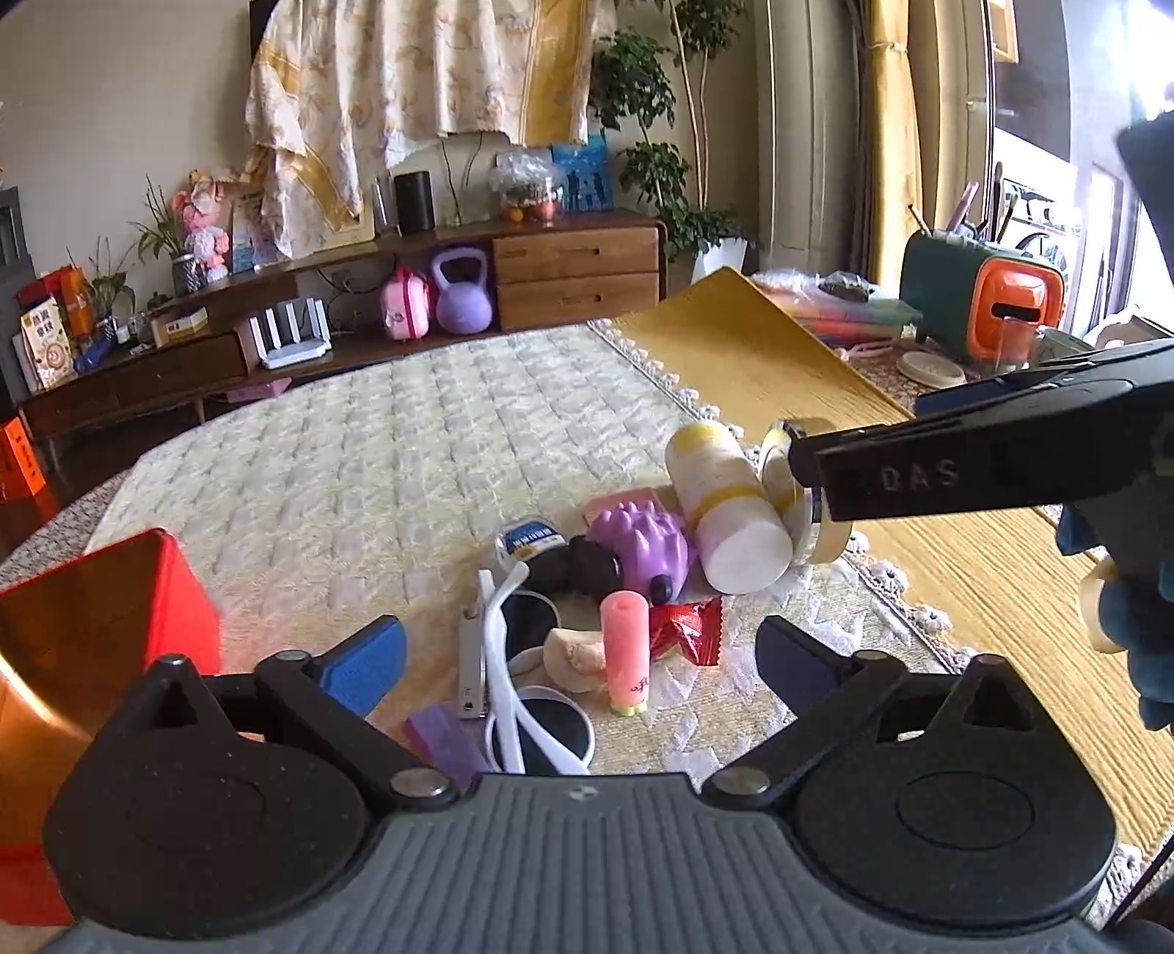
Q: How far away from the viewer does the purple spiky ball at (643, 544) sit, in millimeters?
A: 230 mm
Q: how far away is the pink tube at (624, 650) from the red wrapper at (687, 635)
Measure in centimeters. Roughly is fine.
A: 4 cm
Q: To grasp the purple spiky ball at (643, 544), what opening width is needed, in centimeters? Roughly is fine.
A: 5 cm
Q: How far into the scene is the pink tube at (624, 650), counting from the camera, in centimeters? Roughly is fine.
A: 19 cm
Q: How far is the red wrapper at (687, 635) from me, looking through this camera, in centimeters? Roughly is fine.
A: 22 cm
